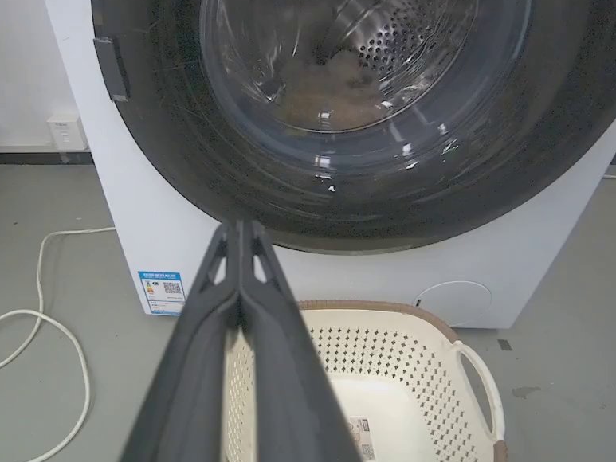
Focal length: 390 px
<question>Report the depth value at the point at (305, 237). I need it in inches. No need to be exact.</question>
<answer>approximately 19 in</answer>
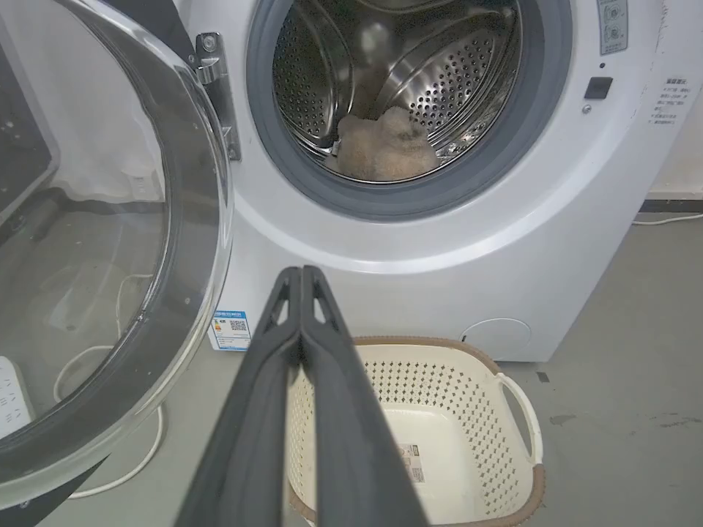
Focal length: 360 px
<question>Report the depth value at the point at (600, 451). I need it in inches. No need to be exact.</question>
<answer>approximately 23 in</answer>
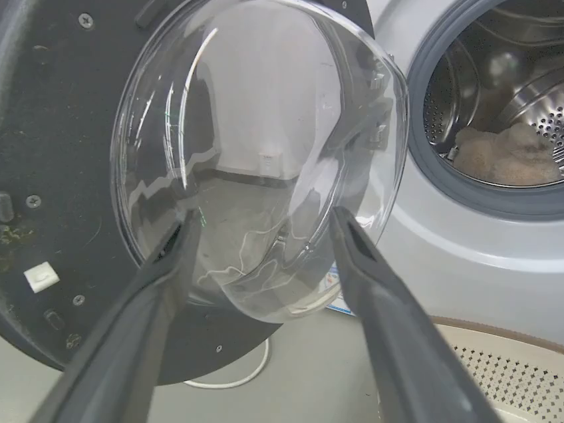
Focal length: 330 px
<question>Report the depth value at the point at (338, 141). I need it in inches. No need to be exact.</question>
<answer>approximately 11 in</answer>
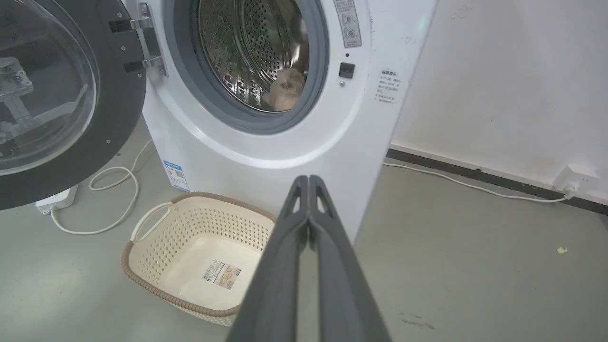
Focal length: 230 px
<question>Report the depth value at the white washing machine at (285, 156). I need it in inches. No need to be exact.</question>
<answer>approximately 20 in</answer>
